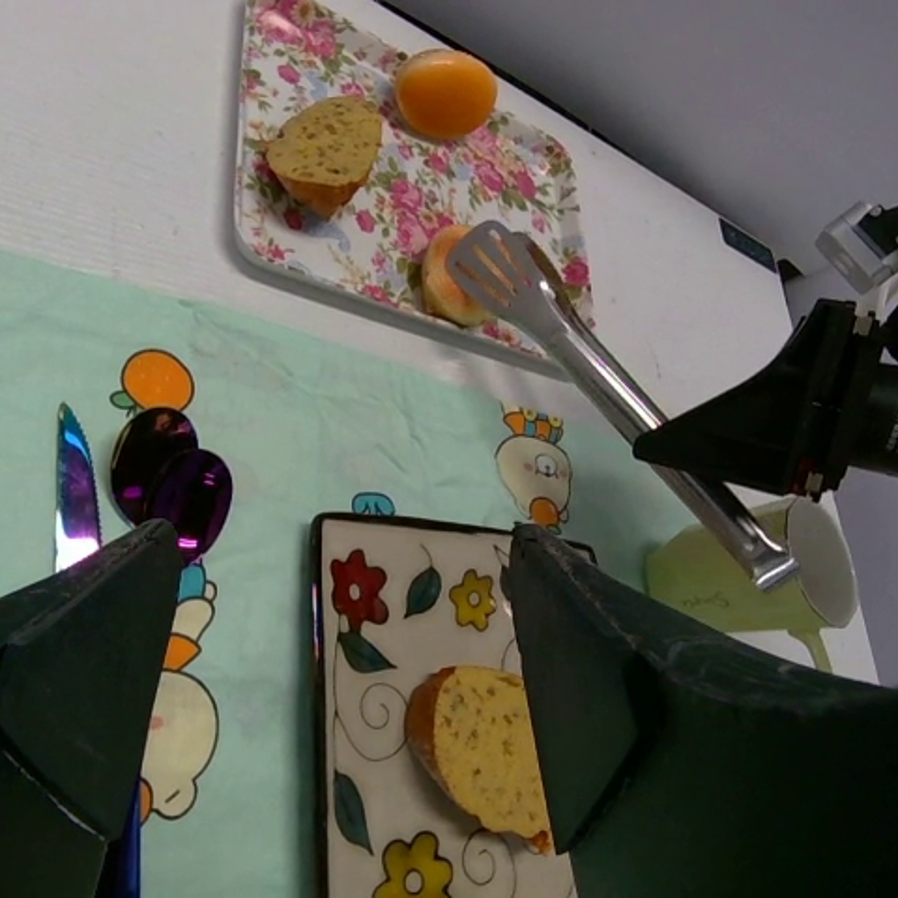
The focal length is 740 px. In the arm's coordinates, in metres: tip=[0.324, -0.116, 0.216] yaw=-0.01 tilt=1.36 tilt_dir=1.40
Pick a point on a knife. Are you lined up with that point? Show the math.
Knife: pixel (79, 534)
Spot straight below the gripper: (69, 658)
Gap right in the image ≈ -0.005 m
Gap up in the image ≈ 0.052 m
Image right, in the arm's axes = (cos(yaw), sin(yaw)) = (cos(-0.01), sin(-0.01)) = (1.000, -0.010)
Image up, in the arm's axes = (-sin(yaw), cos(yaw)) = (0.010, 1.000)
Move = gap right × image right + gap up × image up = -0.005 × (1.000, -0.010) + 0.052 × (0.010, 1.000) = (-0.004, 0.052) m
New position = tip + move = (0.324, -0.116) + (-0.004, 0.052) = (0.320, -0.064) m
Length of the move = √((-0.004)² + 0.052²) = 0.052 m
Lined up (within 0.02 m)? 0.052 ≥ 0.02, so no
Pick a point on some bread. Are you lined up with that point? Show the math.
Bread: pixel (320, 158)
Spot straight below the gripper: (69, 658)
Gap right in the image ≈ 0.080 m
Gap up in the image ≈ 0.278 m
Image right, in the arm's axes = (cos(yaw), sin(yaw)) = (cos(-0.01), sin(-0.01)) = (1.000, -0.010)
Image up, in the arm's axes = (-sin(yaw), cos(yaw)) = (0.010, 1.000)
Move = gap right × image right + gap up × image up = 0.080 × (1.000, -0.010) + 0.278 × (0.010, 1.000) = (0.083, 0.277) m
New position = tip + move = (0.324, -0.116) + (0.083, 0.277) = (0.407, 0.161) m
Length of the move = √(0.083² + 0.277²) = 0.289 m
Lined up (within 0.02 m)? 0.289 ≥ 0.02, so no
